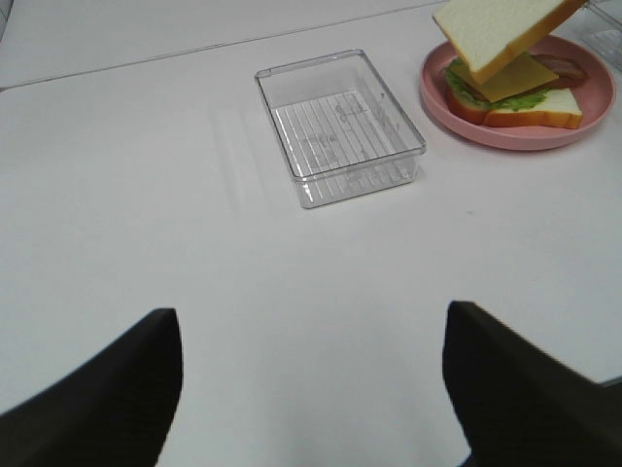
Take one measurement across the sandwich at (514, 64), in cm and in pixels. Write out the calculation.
Real size: about 14.3 cm
Edges: (449, 64), (577, 64)
Size in the image = 577 - 449 = 128 px
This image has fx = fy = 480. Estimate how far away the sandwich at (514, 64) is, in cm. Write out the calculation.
Depth = focal length * real size / size in the image = 480 * 14.3 / 128 = 53.6 cm
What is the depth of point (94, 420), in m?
0.07
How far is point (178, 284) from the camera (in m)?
0.43
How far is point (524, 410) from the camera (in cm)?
8.2
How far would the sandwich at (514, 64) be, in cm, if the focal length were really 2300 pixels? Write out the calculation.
Depth = focal length * real size / size in the image = 2300 * 14.3 / 128 = 257.0 cm
